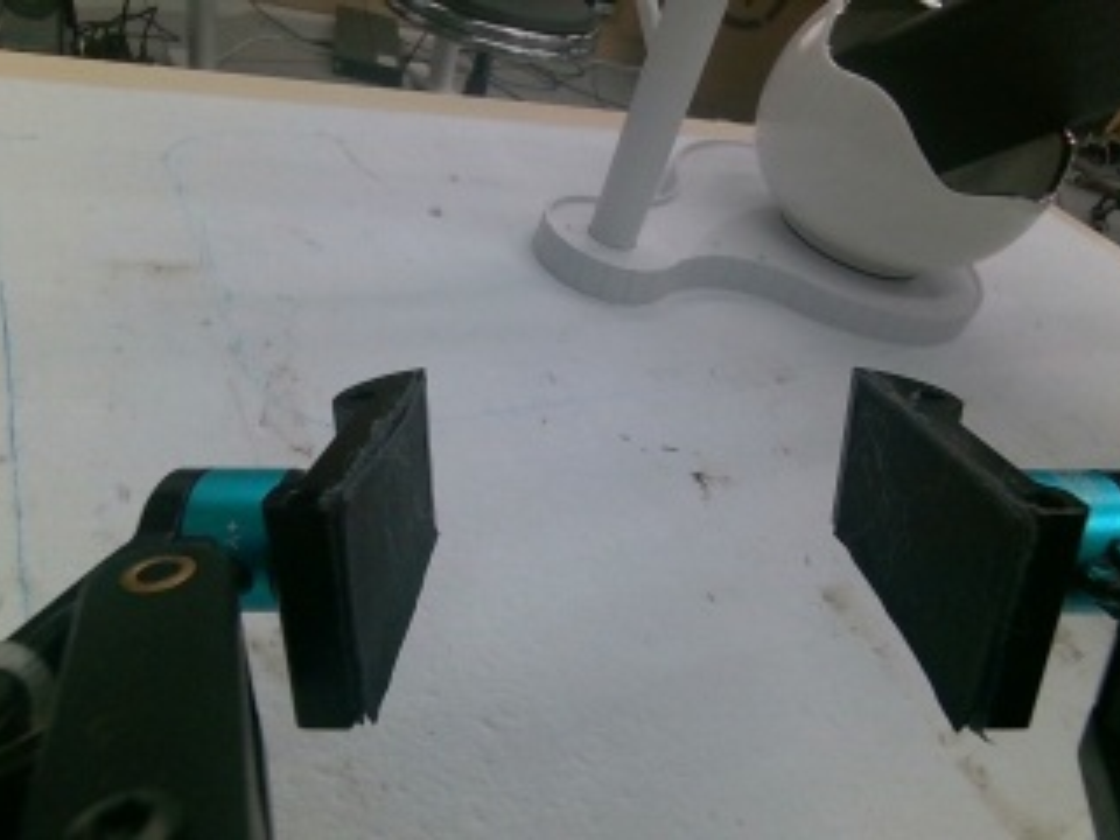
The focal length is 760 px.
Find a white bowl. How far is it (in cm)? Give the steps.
Location: (901, 222)
Opposite edges: (766, 88), (1015, 236)
Size in pixels = √((1015 − 766)² + (236 − 88)²) = 290 px
Physical size ≈ 12.4 cm
Distance = focal length × physical size ÷ size in pixels = 760 × 12.4 ÷ 290 = 32.5 cm
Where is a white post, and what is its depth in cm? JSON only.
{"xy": [680, 43], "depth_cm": 25.3}
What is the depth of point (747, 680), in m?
0.184
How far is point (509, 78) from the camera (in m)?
2.352
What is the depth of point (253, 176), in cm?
28.6
